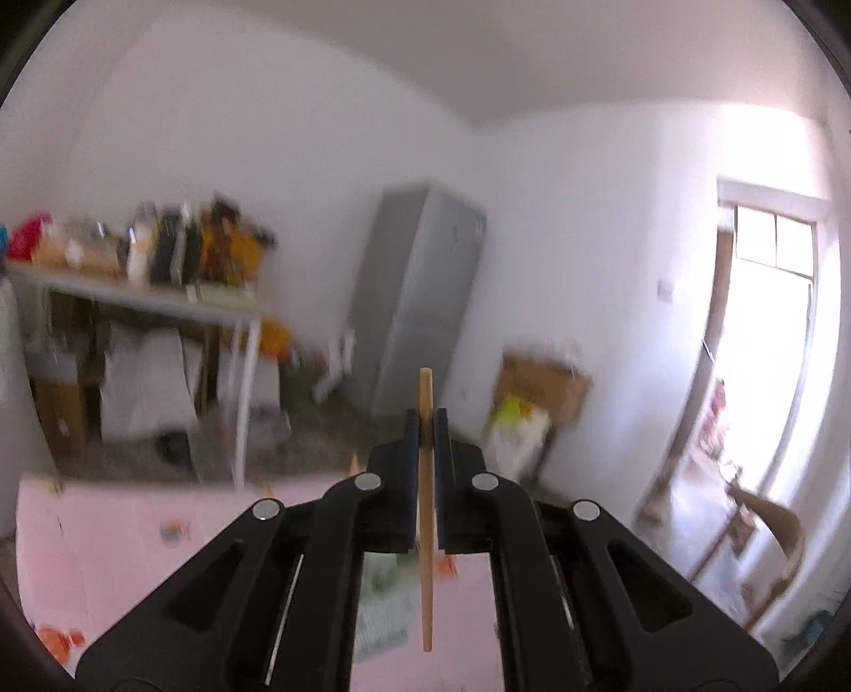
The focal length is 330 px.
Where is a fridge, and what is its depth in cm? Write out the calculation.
Location: (419, 303)
Edges: (377, 420), (441, 187)
Size in pixels = sqrt((441 - 377)**2 + (420 - 187)**2) = 242 px
True size ~ 162.1 cm
Distance from the camera = focal length * true size / size in pixels = 330 * 162.1 / 242 = 221.0 cm
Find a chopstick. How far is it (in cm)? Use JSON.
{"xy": [425, 511], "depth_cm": 11.6}
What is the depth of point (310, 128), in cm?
189.2
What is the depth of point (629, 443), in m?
1.483
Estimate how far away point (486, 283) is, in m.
2.358
